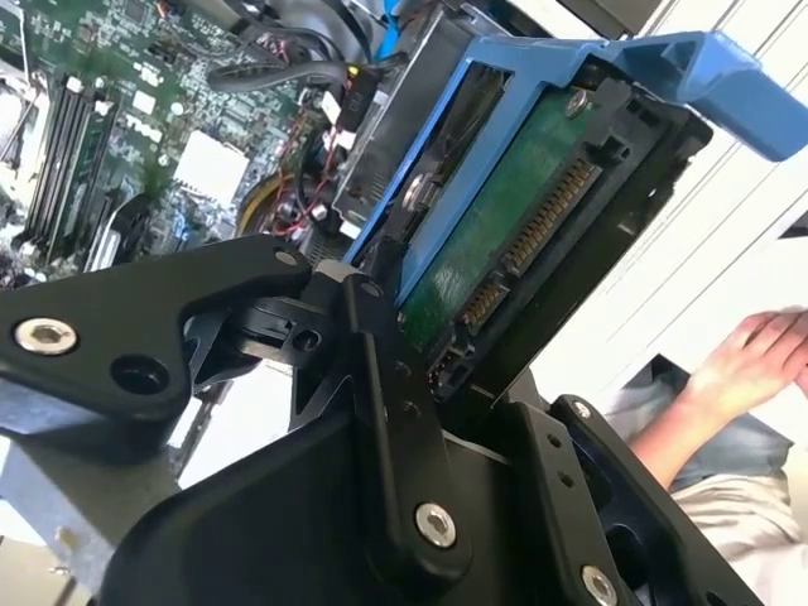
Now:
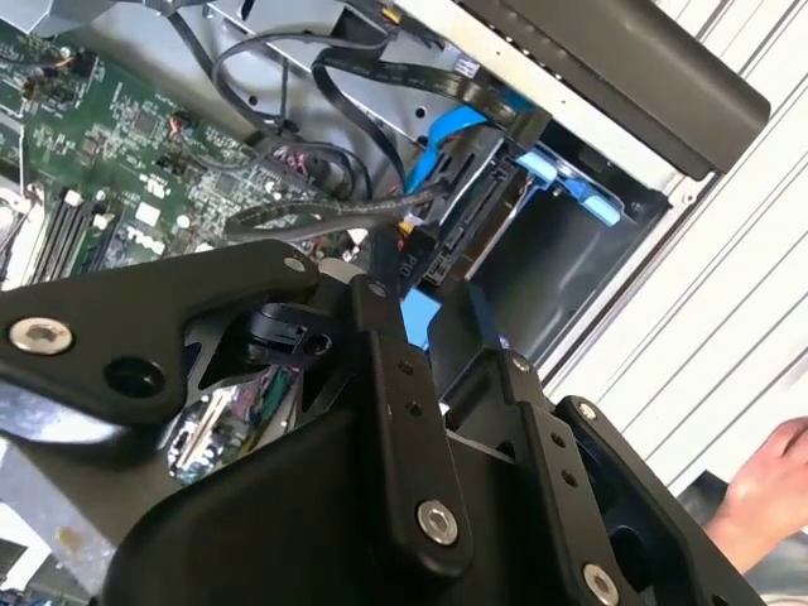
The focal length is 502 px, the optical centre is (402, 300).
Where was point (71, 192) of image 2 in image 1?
[72, 79]
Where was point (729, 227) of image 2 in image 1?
hidden
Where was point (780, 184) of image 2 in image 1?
hidden
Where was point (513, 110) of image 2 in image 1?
out of view
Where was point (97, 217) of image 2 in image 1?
[98, 103]
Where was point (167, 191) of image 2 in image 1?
[160, 79]
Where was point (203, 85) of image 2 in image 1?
out of view
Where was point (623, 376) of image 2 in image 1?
hidden
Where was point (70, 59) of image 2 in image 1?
out of view
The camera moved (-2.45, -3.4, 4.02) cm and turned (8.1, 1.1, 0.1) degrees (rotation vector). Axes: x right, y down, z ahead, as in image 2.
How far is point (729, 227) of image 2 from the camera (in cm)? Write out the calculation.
Match in image 1: hidden, so can't triangulate
Depth ≈ 36.0 cm
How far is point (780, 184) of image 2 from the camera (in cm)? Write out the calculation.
Match in image 1: hidden, so can't triangulate
Depth ≈ 34.8 cm
